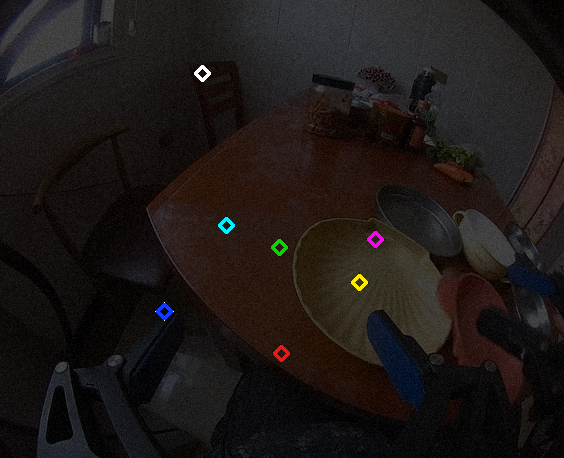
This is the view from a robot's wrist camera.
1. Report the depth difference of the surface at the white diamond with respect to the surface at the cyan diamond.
60 cm.
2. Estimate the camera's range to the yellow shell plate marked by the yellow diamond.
19 cm.
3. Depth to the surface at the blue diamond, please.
85 cm.
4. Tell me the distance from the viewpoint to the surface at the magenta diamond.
22 cm.
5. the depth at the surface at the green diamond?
21 cm.
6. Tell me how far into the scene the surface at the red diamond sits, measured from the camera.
14 cm.
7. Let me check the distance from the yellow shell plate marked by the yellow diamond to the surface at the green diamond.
8 cm.
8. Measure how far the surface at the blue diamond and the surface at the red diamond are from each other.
93 cm.
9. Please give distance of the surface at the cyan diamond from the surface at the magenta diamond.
15 cm.
